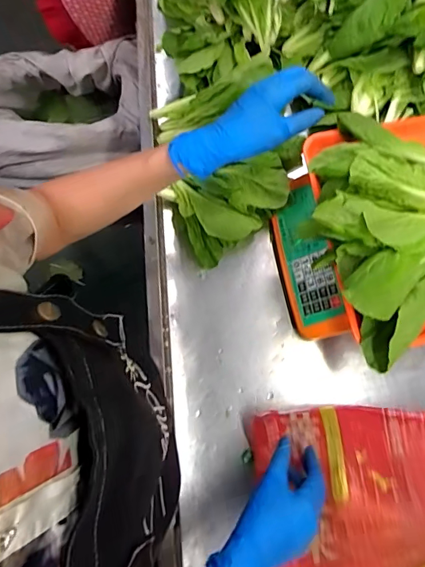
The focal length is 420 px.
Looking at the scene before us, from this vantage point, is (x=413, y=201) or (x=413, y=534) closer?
(x=413, y=201)

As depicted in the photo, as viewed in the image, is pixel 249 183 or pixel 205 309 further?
pixel 205 309

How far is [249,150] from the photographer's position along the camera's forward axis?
1.308 ft

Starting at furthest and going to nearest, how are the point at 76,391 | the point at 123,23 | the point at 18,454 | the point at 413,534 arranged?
the point at 123,23 → the point at 413,534 → the point at 76,391 → the point at 18,454

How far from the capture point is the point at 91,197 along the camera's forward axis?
450mm

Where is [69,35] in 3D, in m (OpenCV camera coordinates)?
(-0.375, -0.654, 1.059)

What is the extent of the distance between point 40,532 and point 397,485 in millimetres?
439

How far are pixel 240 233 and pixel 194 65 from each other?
0.993 ft

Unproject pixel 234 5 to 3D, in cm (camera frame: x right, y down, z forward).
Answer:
(3.7, -47.8, 66.1)

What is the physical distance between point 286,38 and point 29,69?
744 millimetres

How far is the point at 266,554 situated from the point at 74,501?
26.6cm

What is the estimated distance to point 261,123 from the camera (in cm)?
38.5

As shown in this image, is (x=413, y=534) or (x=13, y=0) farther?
(x=13, y=0)

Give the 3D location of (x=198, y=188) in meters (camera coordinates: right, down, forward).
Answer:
(-0.019, -0.149, 0.638)

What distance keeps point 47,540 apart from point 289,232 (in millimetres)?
458

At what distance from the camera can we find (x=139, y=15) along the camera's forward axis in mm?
742

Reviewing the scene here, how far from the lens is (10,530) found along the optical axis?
0.244 m

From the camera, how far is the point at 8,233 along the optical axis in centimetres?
36.3

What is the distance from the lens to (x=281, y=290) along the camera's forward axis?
0.657 m

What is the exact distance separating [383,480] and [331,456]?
6.7 centimetres

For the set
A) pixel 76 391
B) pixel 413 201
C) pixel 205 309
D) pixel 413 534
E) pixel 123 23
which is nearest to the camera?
pixel 76 391

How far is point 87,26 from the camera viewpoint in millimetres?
1026

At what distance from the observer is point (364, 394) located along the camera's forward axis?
61.8cm
